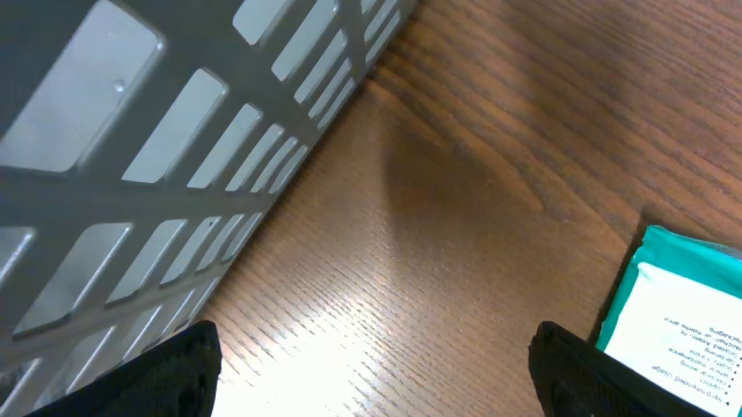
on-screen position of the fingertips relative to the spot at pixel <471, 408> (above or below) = above
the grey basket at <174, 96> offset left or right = 4 cm to the left
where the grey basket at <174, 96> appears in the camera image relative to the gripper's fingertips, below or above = above
